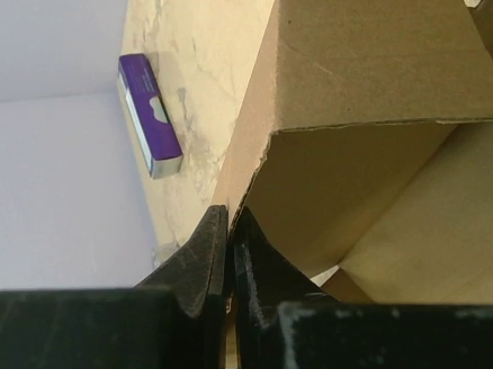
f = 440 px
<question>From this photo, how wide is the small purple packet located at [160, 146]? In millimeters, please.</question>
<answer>Around 46 millimetres, I'd say.</answer>
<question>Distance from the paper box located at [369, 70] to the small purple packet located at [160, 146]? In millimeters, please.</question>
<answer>I'd say 511 millimetres.</answer>
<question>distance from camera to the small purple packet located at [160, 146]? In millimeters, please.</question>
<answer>584 millimetres or so.</answer>
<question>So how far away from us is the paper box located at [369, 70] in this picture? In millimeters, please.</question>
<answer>Roughly 89 millimetres from the viewpoint.</answer>
